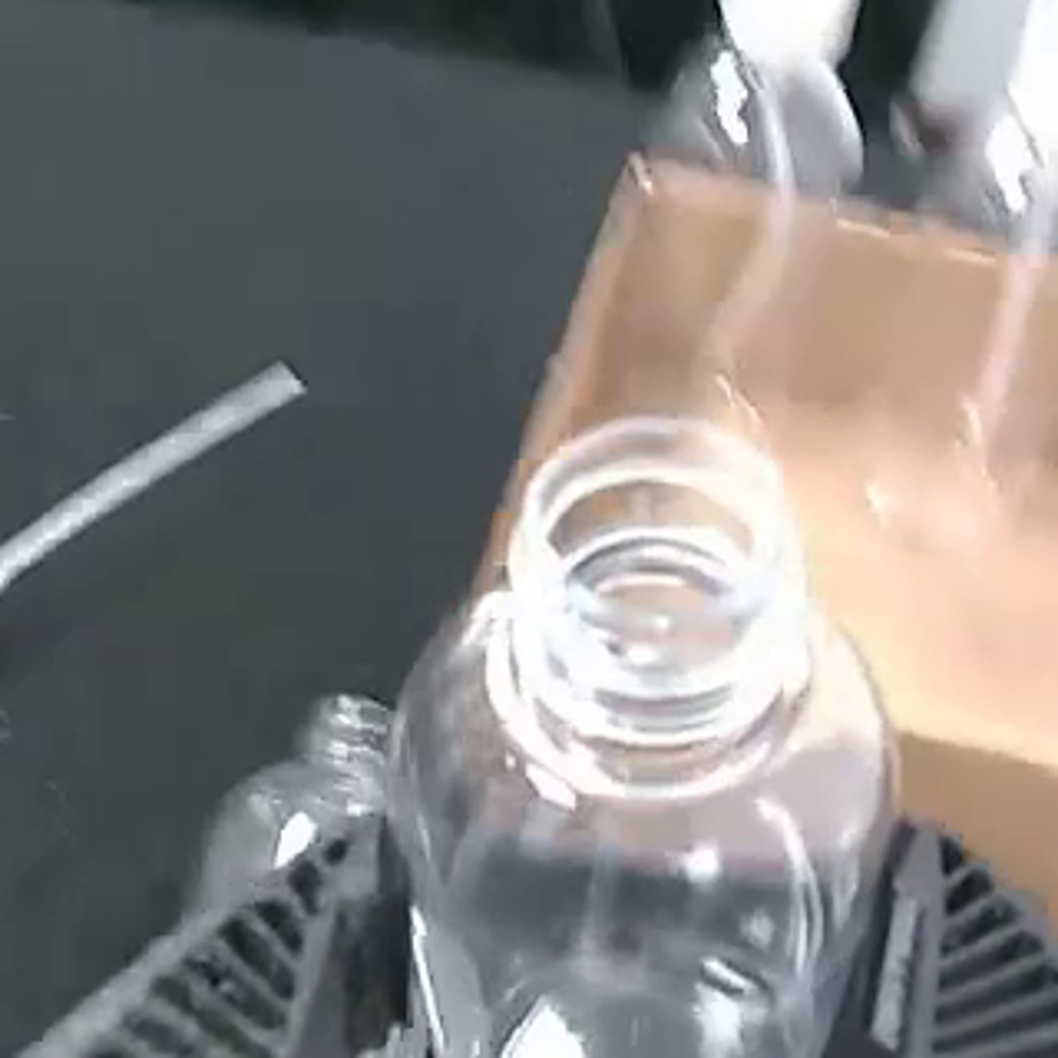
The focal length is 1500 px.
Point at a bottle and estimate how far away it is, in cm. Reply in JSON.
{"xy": [643, 742], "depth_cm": 10.9}
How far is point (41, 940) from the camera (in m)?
0.252
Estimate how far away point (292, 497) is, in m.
0.322
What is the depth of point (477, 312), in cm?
36.5
